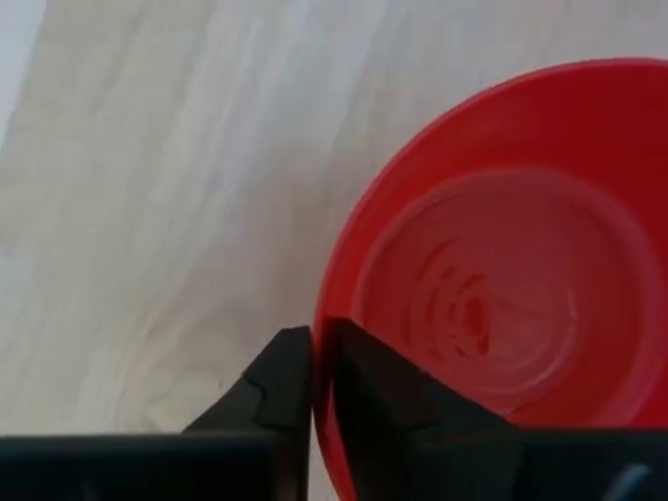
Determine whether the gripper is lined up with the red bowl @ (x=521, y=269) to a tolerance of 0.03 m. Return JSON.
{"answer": false}
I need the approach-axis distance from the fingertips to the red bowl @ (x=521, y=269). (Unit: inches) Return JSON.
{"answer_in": 0.9}
